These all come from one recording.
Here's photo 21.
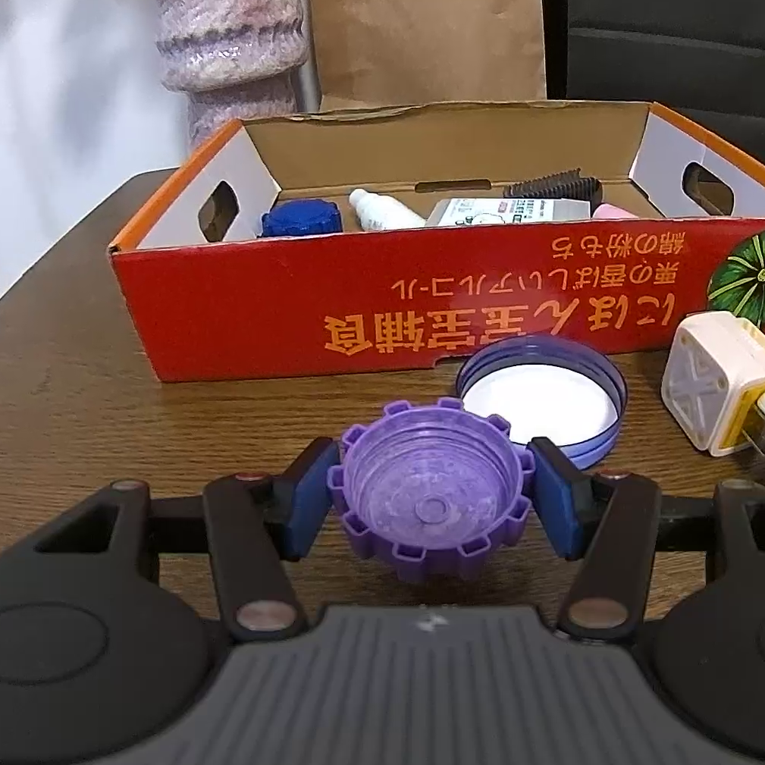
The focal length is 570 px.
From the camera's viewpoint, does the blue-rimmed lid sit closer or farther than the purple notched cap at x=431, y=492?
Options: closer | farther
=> farther
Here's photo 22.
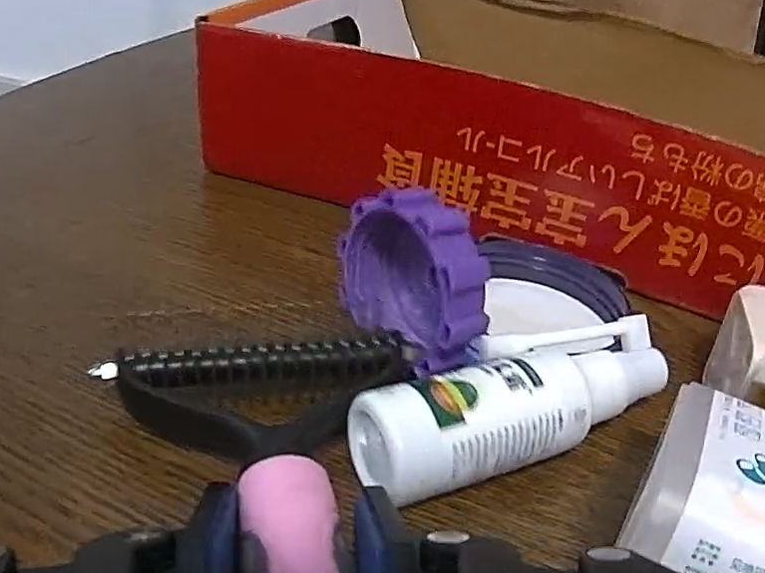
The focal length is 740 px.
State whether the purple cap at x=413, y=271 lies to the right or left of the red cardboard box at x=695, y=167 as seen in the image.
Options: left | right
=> left
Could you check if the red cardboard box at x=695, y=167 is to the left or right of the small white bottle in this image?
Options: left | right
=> right
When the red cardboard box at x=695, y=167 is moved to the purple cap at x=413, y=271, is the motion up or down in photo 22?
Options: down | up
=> down
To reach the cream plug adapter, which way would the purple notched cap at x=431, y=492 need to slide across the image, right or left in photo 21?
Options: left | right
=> right
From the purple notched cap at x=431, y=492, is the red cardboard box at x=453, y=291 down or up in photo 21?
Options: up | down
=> up
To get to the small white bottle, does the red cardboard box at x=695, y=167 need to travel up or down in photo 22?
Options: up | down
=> down
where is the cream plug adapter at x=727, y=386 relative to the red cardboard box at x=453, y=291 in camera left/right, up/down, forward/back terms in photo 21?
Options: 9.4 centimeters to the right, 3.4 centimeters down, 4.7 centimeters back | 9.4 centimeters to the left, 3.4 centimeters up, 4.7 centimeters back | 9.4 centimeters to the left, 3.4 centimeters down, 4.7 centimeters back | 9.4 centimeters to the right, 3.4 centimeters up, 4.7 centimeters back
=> 9.4 centimeters to the right, 3.4 centimeters down, 4.7 centimeters back
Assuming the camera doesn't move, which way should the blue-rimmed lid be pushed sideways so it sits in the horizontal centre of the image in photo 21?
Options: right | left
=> left
